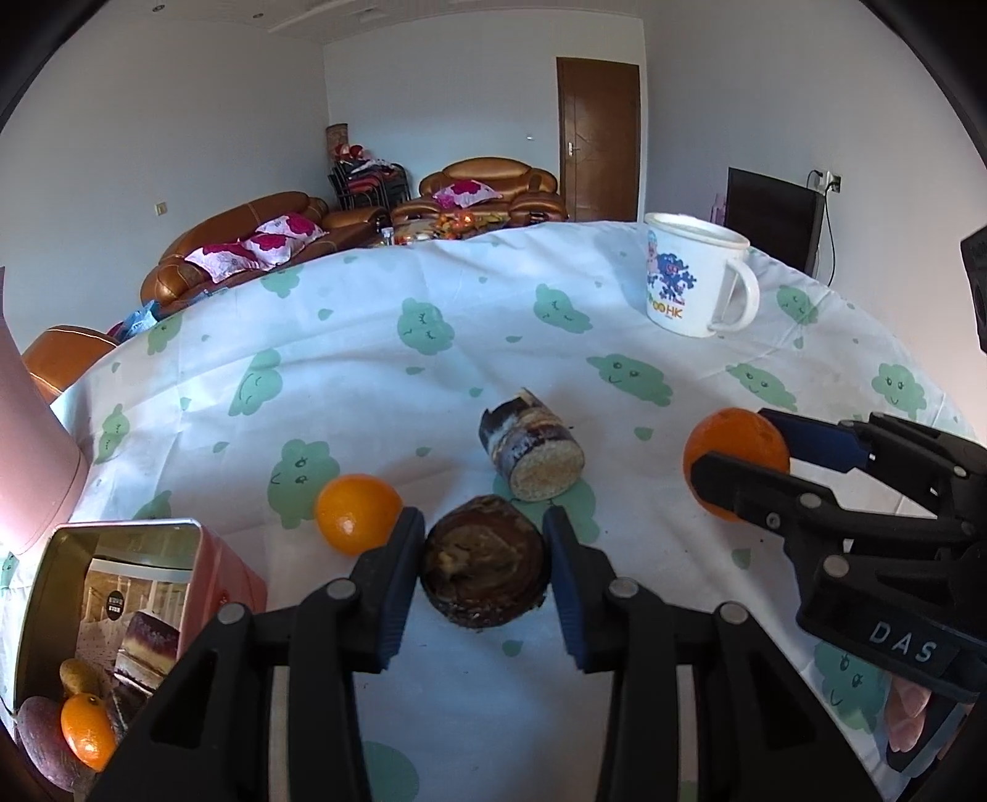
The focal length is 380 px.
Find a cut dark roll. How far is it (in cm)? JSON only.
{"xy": [529, 443], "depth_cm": 15.6}
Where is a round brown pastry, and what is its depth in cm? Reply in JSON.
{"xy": [485, 561], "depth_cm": 9.6}
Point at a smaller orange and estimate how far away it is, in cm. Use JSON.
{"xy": [358, 508], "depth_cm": 14.2}
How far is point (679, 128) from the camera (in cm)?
212.2
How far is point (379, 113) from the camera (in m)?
2.981
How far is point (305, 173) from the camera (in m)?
2.927
